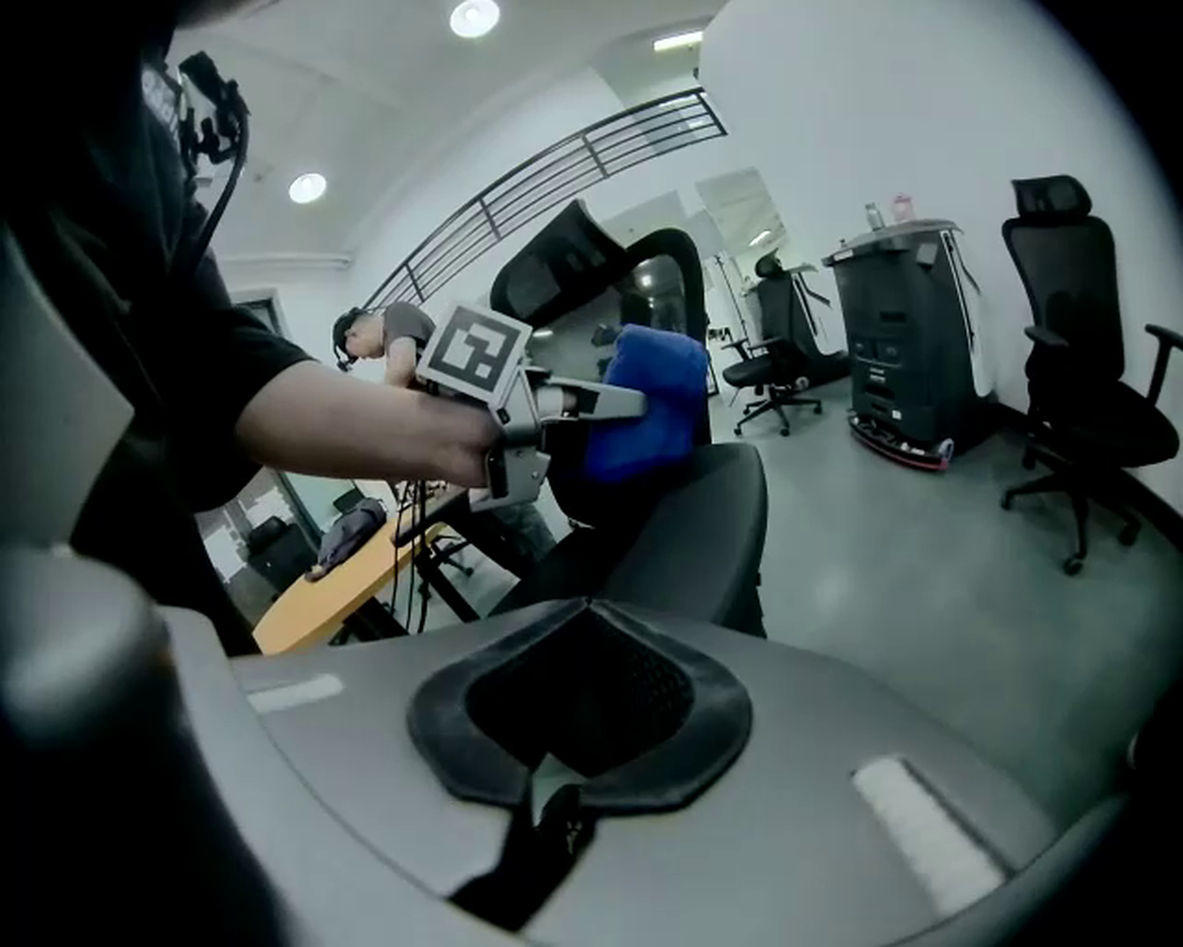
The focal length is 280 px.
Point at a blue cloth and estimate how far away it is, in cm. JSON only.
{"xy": [655, 363], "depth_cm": 24.1}
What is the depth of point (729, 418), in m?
2.426
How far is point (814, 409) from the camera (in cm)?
177.0
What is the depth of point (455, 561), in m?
1.938
